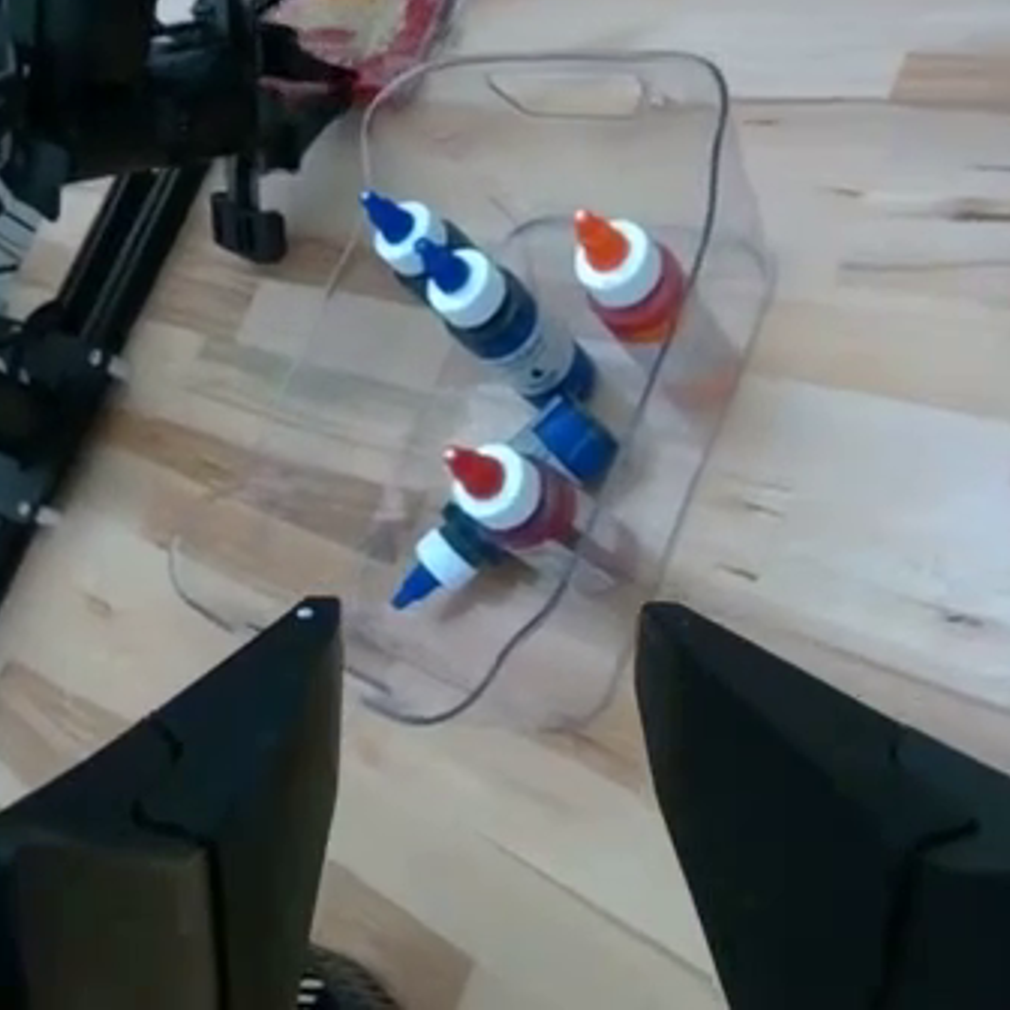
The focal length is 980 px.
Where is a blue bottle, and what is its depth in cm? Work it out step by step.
Pixel: (497, 320)
Edges: (477, 352), (527, 293)
Size in the image = sqrt((527 - 477)^2 + (352 - 293)^2) = 77 px
True size: about 3.1 cm
Depth = focal length * true size / size in the image = 980 * 3.1 / 77 = 39.5 cm
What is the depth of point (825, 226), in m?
0.41
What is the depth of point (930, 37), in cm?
41.4
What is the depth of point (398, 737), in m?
0.44
